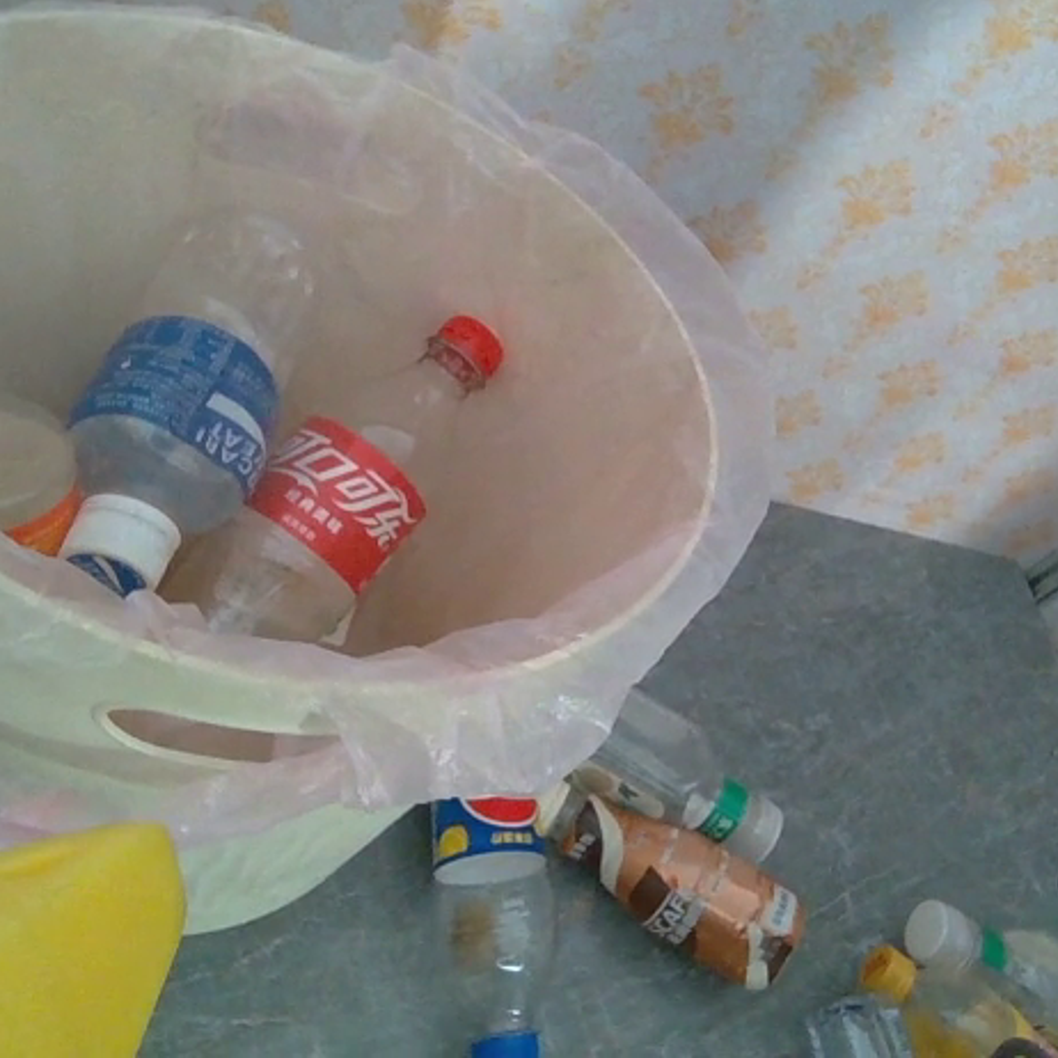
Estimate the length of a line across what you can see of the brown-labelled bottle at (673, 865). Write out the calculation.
Actual size ~ 5.4 cm
Edges: (639, 921), (693, 833)
Size in pixels = sqrt((693 - 639)**2 + (921 - 833)**2) = 103 px
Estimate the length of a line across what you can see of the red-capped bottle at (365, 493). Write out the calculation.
Actual size ~ 5.8 cm
Edges: (294, 433), (411, 532)
Size in pixels = sqrt((411 - 294)**2 + (532 - 433)**2) = 153 px
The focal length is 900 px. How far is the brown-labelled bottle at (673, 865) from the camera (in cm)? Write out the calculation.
Depth = focal length * actual size / size in pixels = 900 * 5.4 / 103 = 47.2 cm
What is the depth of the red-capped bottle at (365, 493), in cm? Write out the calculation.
Depth = focal length * actual size / size in pixels = 900 * 5.8 / 153 = 34.1 cm
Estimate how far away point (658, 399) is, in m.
0.335
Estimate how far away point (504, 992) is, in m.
0.423
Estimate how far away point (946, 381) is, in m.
0.713
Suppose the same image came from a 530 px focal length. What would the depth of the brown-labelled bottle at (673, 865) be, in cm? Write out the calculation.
Depth = focal length * actual size / size in pixels = 530 * 5.4 / 103 = 27.8 cm
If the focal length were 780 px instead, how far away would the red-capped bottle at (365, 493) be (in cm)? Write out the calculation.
Depth = focal length * actual size / size in pixels = 780 * 5.8 / 153 = 29.6 cm
